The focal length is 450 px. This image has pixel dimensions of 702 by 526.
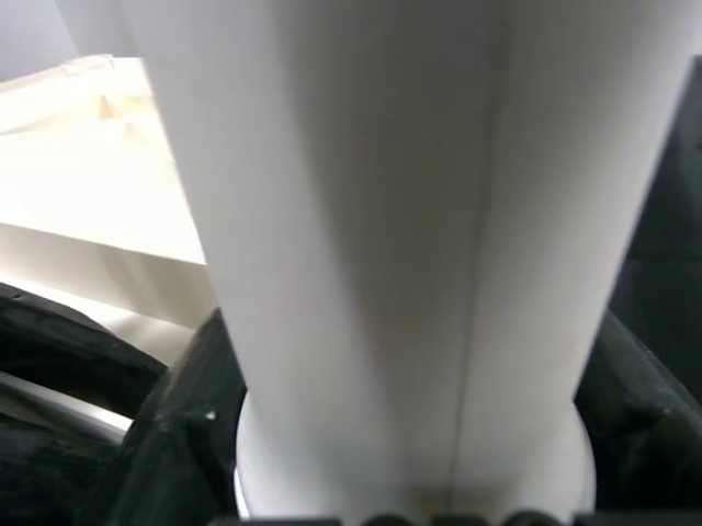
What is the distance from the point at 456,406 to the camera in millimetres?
66

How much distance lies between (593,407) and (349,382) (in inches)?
1.44

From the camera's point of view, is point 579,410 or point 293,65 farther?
point 579,410

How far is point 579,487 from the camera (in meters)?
0.062

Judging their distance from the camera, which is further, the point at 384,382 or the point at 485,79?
the point at 384,382

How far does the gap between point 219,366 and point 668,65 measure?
0.067 metres

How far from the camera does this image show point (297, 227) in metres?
0.055

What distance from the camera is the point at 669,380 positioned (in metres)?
0.064

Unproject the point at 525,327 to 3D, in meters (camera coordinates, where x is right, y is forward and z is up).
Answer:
(0.024, 0.061, -0.010)

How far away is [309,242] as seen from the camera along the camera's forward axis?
0.055 m

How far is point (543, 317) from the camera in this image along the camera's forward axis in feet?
0.202

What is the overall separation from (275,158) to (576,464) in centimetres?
6.0

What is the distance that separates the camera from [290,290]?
0.060 meters

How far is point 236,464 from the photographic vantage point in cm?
6.3

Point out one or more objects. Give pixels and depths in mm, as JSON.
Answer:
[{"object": "upright white leg", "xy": [372, 252], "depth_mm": 54}]

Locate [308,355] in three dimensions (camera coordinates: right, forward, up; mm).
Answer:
(-6, 65, -14)
